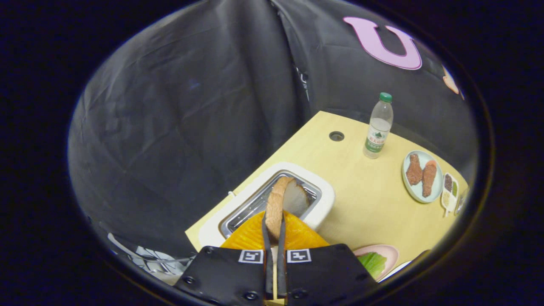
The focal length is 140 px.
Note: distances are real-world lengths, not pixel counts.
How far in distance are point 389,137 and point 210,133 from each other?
68.5 centimetres

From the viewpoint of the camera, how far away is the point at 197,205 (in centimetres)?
56.5

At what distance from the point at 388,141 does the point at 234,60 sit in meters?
0.66

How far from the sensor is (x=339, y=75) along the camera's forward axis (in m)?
0.45

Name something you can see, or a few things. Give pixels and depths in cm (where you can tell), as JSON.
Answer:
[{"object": "pale worktop", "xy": [361, 186], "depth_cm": 31.0}, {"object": "leafy greens", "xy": [372, 263]}]

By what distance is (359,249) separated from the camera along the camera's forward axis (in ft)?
0.65

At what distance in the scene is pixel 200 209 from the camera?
58.2 centimetres

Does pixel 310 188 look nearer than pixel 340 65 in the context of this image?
Yes

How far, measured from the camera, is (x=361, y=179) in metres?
0.32

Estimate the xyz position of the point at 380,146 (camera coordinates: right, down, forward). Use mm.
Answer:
(295, -39, 310)

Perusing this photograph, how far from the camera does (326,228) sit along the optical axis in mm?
261

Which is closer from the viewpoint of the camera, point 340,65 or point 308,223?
point 308,223

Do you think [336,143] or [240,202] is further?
[336,143]

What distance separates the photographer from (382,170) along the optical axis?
0.32 m

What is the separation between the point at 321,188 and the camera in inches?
6.46

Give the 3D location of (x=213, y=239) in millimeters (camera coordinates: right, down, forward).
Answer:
(-79, 118, 136)

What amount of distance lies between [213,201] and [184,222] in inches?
9.40

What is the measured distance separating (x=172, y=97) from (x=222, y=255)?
511 millimetres
